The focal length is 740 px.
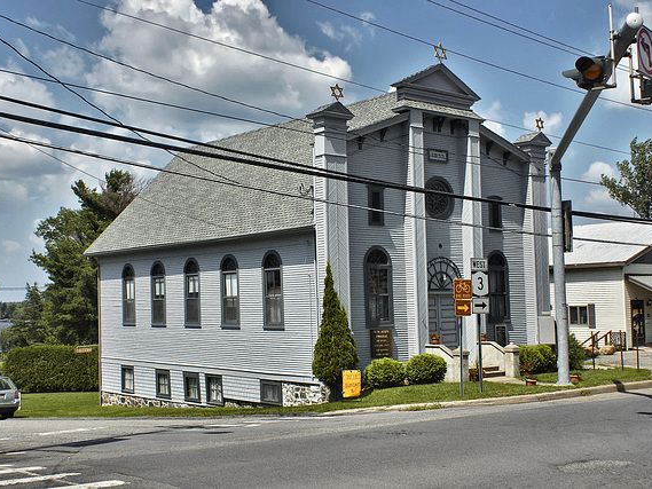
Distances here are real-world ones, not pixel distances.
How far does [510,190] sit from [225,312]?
11928 mm

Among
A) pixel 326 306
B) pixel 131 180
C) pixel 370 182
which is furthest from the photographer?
pixel 131 180

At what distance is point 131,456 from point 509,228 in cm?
2022

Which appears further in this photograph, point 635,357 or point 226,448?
point 635,357

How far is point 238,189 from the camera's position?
2885 cm

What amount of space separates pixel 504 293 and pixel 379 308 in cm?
638

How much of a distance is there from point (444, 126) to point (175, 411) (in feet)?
44.5

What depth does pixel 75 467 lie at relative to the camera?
1052cm

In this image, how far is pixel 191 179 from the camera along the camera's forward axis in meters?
32.9

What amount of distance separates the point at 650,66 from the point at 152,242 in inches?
918

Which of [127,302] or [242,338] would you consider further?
[127,302]

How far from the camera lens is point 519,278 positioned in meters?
28.7

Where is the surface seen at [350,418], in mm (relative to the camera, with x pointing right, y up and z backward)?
(561, -4063, -17258)

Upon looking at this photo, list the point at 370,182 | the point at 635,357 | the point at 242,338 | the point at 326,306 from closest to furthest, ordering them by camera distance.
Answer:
the point at 370,182, the point at 326,306, the point at 242,338, the point at 635,357

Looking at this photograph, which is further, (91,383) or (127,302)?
(91,383)

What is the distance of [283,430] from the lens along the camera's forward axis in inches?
576

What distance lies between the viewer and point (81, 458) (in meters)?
11.6

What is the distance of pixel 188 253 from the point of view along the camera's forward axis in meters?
29.5

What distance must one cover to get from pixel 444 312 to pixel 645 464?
650 inches

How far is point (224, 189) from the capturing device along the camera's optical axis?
29.9 m

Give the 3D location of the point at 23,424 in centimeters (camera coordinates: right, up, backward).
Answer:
(-912, -542, -2218)

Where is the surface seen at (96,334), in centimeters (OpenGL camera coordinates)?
(-1895, -749, -6094)

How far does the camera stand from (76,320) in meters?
59.2
